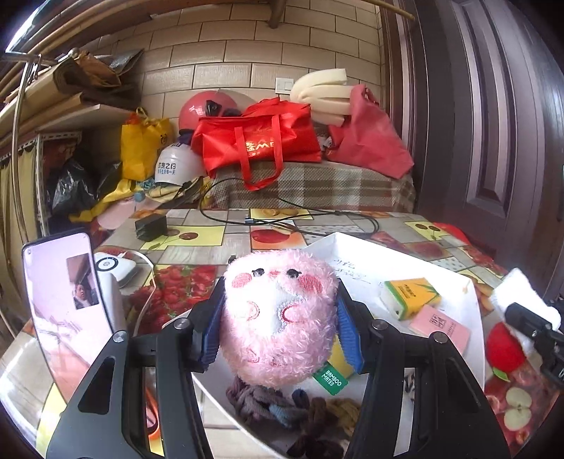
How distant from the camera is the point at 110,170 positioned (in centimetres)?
62.0

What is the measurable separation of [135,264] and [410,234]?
1.894ft

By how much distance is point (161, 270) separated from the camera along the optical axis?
0.945ft

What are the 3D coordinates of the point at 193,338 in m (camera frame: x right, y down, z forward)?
(-0.033, 0.041, 0.071)

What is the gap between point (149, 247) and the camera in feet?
1.151

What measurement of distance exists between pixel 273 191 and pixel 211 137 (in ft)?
0.856

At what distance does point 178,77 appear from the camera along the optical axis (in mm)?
749

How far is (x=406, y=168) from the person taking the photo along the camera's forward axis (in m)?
0.631

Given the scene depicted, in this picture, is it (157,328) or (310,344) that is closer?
(310,344)

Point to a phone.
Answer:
(67, 304)

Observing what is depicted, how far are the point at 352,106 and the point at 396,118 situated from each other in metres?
0.312

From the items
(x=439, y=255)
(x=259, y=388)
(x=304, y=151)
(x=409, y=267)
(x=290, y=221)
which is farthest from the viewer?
(x=304, y=151)

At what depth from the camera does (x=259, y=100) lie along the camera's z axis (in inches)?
33.71

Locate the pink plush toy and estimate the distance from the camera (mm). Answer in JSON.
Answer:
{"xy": [279, 318], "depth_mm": 84}

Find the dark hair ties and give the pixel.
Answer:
(268, 403)

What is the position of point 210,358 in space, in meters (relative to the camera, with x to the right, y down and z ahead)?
(-0.027, 0.051, 0.073)

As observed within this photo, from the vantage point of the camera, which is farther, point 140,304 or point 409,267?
point 409,267

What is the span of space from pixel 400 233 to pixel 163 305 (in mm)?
505

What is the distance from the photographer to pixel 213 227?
454mm

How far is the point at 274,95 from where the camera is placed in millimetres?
857

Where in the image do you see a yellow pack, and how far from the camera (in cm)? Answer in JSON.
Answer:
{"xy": [411, 293], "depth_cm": 21.8}

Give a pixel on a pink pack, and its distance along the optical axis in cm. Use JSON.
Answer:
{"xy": [441, 325], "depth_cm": 16.2}

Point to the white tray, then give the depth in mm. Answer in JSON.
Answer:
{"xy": [405, 261], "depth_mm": 289}
